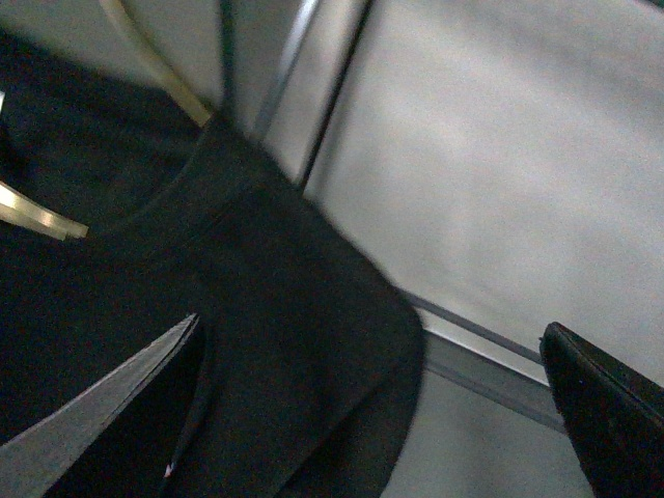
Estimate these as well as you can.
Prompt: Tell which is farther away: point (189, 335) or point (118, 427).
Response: Point (189, 335).

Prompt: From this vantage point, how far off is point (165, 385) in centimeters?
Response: 7.8 cm.

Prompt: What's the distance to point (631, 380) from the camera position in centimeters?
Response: 7.6 cm.

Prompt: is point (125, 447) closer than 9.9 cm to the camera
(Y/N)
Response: Y.

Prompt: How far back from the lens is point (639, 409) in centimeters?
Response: 7.1 cm.

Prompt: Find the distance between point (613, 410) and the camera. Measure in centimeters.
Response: 7.6 cm.

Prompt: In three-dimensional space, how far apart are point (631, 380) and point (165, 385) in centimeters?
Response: 8.8 cm.

